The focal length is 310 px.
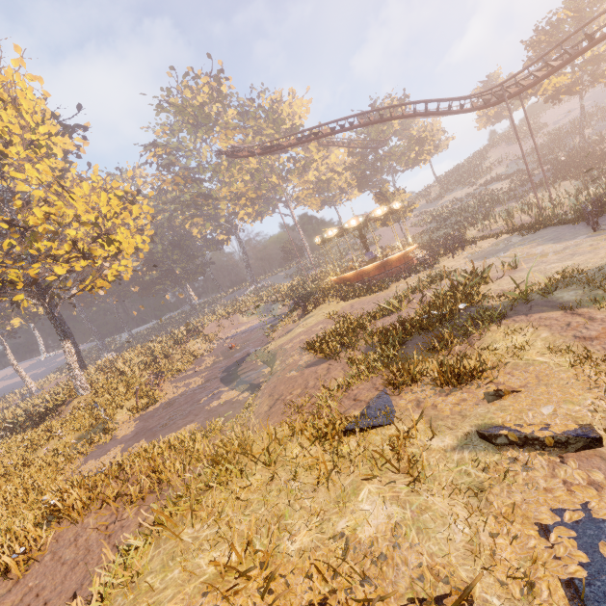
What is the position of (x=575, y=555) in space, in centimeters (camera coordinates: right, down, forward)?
(233, 216, 261)

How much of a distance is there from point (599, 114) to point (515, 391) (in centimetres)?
5868

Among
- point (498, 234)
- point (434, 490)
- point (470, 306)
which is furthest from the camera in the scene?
point (498, 234)

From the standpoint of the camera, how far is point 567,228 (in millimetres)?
14989

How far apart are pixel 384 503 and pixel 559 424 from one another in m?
2.34

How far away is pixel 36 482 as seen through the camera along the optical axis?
10.4 metres

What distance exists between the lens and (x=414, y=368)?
5919 mm

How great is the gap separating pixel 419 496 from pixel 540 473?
1.34m

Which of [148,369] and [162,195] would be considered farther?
[162,195]

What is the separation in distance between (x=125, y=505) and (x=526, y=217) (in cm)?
2809

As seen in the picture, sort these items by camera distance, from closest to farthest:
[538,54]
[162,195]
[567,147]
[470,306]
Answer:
[470,306] < [538,54] < [567,147] < [162,195]

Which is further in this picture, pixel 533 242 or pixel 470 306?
pixel 533 242

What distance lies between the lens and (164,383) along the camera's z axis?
66.5 feet

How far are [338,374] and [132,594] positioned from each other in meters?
5.81

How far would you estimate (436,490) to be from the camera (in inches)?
144

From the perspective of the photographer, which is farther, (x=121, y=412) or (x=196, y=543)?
(x=121, y=412)

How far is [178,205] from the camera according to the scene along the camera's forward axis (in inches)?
2257

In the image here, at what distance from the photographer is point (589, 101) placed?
5191cm

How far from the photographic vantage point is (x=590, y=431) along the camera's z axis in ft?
11.4

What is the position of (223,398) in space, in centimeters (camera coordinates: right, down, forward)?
(-311, 370, 1196)

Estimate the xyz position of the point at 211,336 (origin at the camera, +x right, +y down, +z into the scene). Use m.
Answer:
(-9.63, 3.54, 32.40)

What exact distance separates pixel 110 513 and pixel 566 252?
15.5 m

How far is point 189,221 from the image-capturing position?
60.1 m
